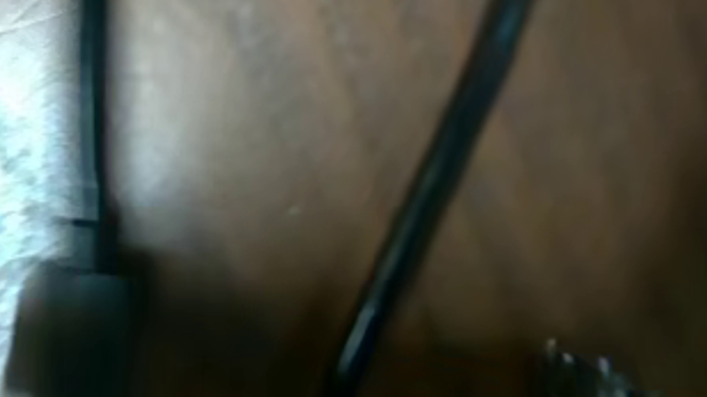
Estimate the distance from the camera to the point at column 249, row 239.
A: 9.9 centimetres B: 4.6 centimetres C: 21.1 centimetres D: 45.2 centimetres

A

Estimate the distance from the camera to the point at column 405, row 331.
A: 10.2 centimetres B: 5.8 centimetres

A

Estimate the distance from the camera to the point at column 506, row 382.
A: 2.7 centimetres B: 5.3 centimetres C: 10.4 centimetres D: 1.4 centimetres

C

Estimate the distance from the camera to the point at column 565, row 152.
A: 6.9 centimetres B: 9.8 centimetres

B

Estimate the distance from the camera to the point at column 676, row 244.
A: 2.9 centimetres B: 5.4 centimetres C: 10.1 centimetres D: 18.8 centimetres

C

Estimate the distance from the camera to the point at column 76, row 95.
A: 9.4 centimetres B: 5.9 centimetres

A

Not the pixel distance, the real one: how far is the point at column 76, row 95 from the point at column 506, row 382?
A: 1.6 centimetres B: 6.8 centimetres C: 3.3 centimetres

B

